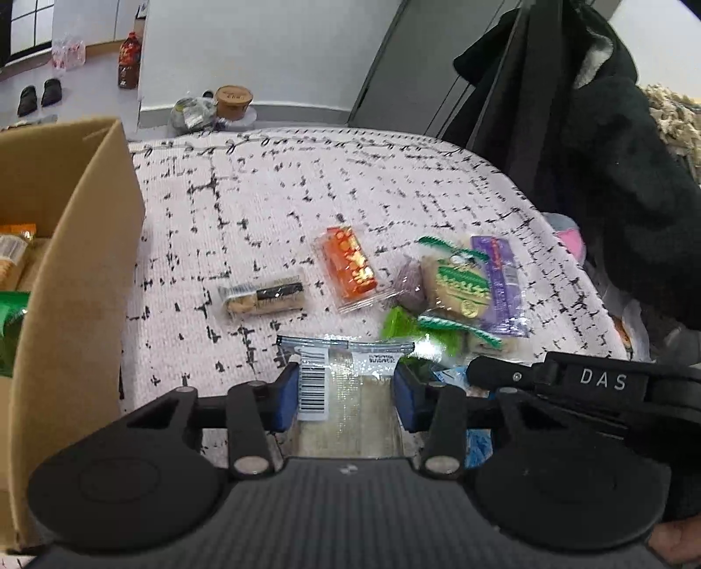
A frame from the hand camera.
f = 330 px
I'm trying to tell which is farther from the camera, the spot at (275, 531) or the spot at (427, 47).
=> the spot at (427, 47)
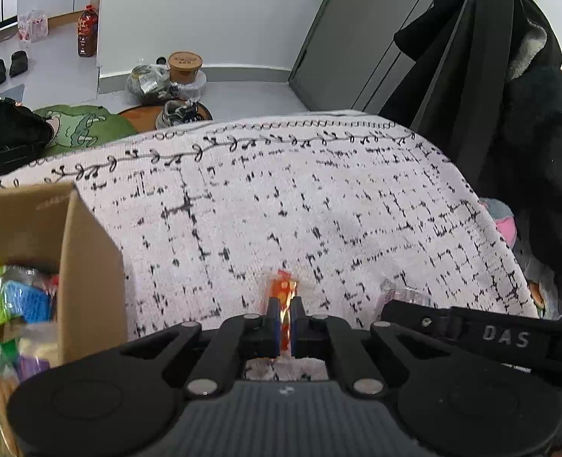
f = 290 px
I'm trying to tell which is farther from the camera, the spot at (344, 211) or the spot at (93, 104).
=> the spot at (93, 104)
